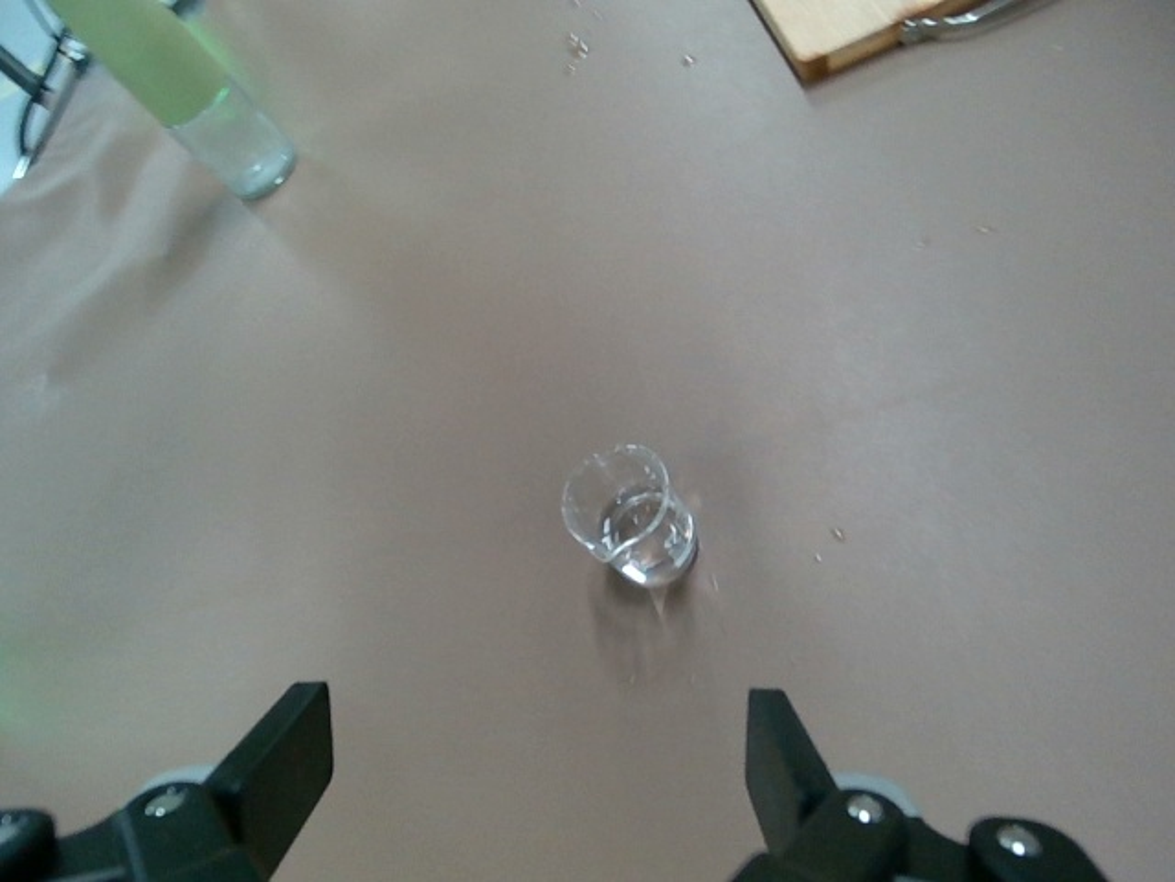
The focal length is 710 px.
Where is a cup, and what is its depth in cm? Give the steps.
Location: (626, 515)
Edge pixels: (583, 545), (677, 494)
Span in pixels = √((677 - 583)² + (545 - 494)²) = 107 px
Real span ≈ 5.4 cm
Distance from the camera = focal length × real span / span in pixels = 710 × 5.4 / 107 = 35.8 cm
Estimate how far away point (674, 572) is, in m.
0.328
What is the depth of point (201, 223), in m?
0.665
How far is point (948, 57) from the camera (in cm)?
42.1
